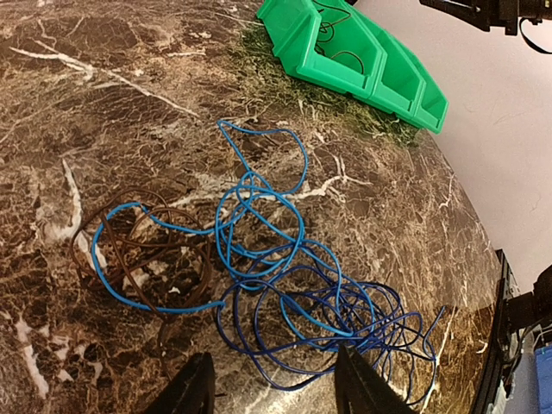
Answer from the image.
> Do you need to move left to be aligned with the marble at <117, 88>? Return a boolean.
True
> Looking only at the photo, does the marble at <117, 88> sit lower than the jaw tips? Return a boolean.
False.
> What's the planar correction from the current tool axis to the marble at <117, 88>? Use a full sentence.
To line the gripper up with the marble at <117, 88> in its own frame, it should move 11 cm left and 9 cm up.
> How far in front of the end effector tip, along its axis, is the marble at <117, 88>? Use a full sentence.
The marble at <117, 88> lies ahead of the gripper tips, along the gripper axis, by 14 cm.
